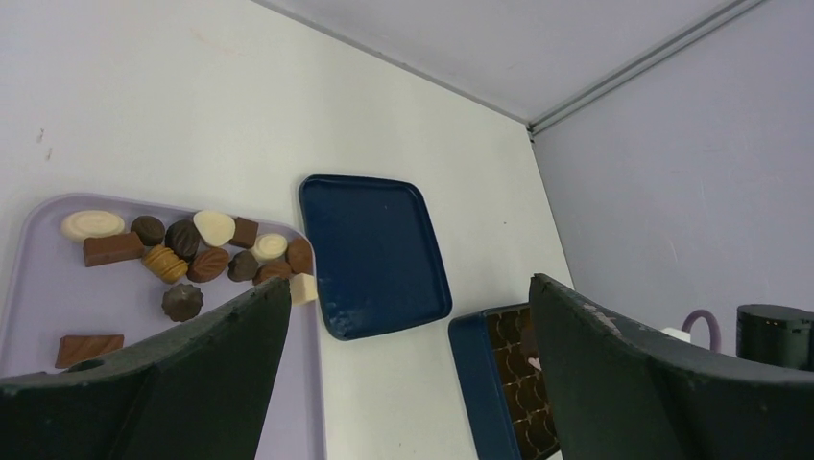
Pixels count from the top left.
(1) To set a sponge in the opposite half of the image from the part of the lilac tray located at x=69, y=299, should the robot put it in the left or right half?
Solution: Right.
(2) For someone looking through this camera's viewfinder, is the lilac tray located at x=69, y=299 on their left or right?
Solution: Left.
